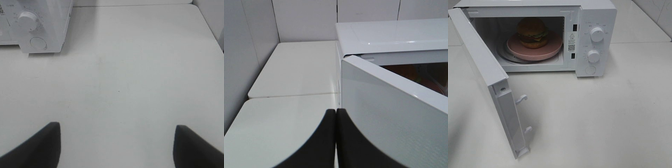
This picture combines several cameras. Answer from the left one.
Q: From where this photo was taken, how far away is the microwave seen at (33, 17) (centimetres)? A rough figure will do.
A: The estimated depth of the microwave seen at (33, 17) from the camera is 43 centimetres.
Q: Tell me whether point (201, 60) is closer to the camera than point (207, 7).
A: yep
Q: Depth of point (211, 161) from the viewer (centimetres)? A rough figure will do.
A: From the viewpoint of this photo, point (211, 161) is 8 centimetres away.
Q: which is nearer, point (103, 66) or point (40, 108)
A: Comparing how far point (103, 66) and point (40, 108) are from the camera, the nearer is point (40, 108).
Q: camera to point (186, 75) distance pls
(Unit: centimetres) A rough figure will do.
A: Seen from the camera, point (186, 75) lies at a depth of 47 centimetres.
